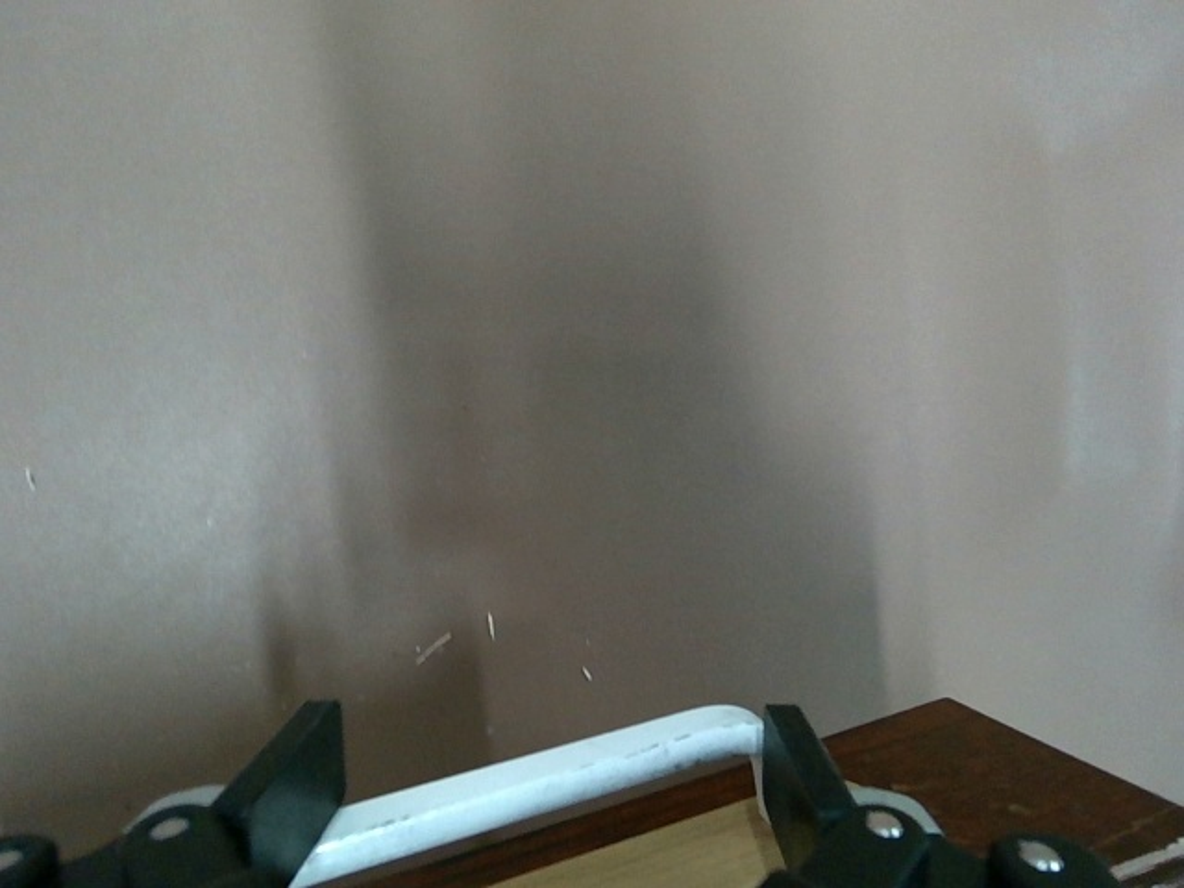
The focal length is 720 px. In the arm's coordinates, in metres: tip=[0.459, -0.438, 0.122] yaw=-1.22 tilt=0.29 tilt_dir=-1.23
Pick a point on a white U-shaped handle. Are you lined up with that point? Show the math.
White U-shaped handle: at (557, 774)
Where the gripper would land: (552, 723)
Error right in the picture ≈ -0.003 m
Error up in the picture ≈ -0.002 m
Picture right, in the arm's axes = (cos(yaw), sin(yaw)) = (cos(-1.22), sin(-1.22)) = (0.344, -0.939)
Picture up, in the arm's axes = (-sin(yaw), cos(yaw)) = (0.939, 0.344)
Move = error right × picture right + error up × picture up = -0.003 × (0.344, -0.939) + (-0.002) × (0.939, 0.344) = (-0.003, 0.002) m
Target = tip + move = (0.459, -0.438) + (-0.003, 0.002) = (0.456, -0.436) m
Distance to move = √((-0.003)² + 0.002²) = 0.004 m
Lined up (within 0.02 m)? 0.004 < 0.02, so yes
